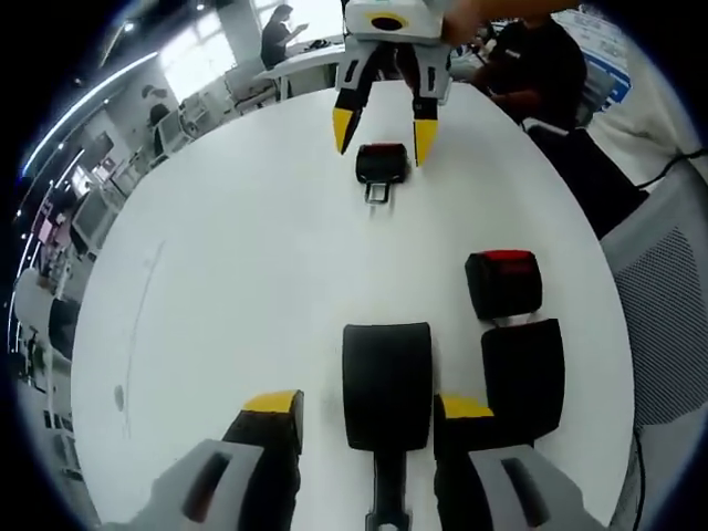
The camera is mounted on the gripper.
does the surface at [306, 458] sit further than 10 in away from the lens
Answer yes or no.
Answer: No
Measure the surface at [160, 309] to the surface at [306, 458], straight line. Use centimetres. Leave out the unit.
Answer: 22.5
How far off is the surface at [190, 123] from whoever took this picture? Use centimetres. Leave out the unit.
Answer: 217.6
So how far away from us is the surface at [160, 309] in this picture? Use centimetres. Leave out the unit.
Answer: 19.5
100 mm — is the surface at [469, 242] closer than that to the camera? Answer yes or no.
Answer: No
